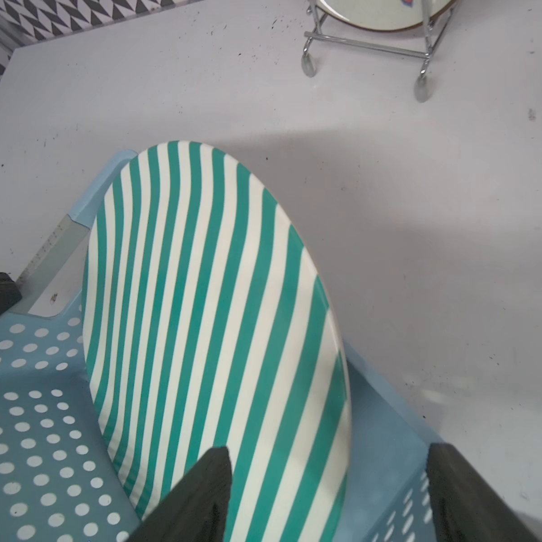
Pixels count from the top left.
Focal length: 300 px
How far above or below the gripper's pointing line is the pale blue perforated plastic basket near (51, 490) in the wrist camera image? Down 12.2 centimeters.
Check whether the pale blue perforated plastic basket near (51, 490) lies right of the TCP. No.
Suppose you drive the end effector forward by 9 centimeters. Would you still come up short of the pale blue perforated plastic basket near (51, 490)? No.
